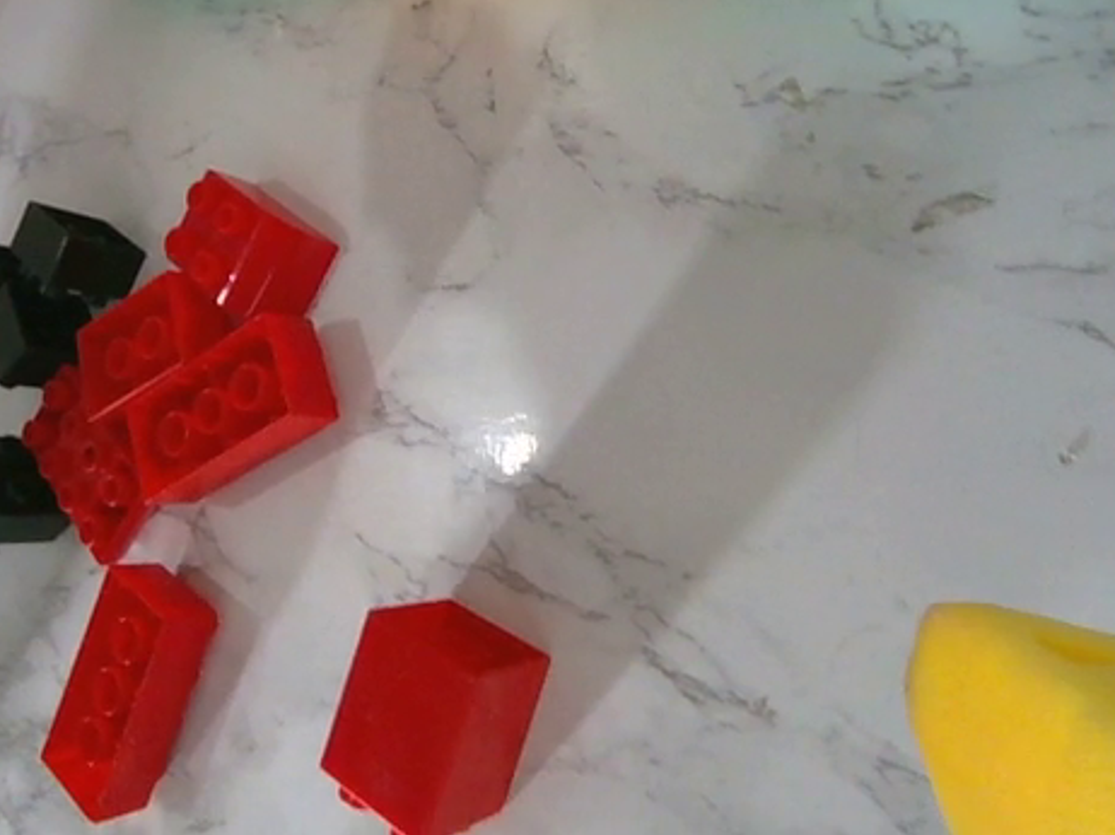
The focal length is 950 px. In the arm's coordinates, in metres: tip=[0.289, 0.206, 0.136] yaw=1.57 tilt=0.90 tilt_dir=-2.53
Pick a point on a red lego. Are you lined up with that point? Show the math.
Red lego: pixel (133, 679)
Going straight down, the gripper lands at: (806, 597)
Offset right in the picture: about -0.182 m
Offset up in the picture: about -0.027 m
Picture right, in the arm's axes = (cos(yaw), sin(yaw)) = (cos(1.57), sin(1.57)) = (0.001, 1.000)
Picture up, in the arm's axes = (-sin(yaw), cos(yaw)) = (-1.000, 0.001)
Move = offset right * picture right + offset up * picture up = -0.182 * (0.001, 1.000) + (-0.027) * (-1.000, 0.001) = (0.027, -0.182) m
Goal = tip + move = (0.289, 0.206) + (0.027, -0.182) = (0.316, 0.024) m
Distance to move = sqrt(0.027^2 + (-0.182)^2) = 0.184 m
Lined up (within 0.02 m)? 0.184 >= 0.02, so no
